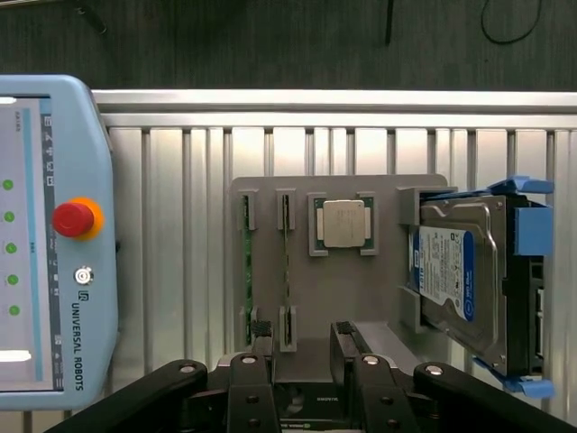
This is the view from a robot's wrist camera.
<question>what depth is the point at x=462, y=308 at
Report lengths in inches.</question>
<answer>about 9.3 in</answer>
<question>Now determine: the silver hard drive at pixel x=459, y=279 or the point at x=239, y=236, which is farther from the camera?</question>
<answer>the point at x=239, y=236</answer>
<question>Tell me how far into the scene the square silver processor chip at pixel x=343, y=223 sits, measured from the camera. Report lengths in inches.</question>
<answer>about 12.8 in</answer>
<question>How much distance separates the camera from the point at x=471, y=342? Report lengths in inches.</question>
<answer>about 8.9 in</answer>
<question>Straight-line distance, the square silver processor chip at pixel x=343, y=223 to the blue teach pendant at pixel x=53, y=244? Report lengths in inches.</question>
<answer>about 10.1 in</answer>
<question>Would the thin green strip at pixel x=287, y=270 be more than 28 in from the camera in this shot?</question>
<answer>nope</answer>
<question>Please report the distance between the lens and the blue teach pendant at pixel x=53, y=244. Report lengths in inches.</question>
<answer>about 12.2 in</answer>
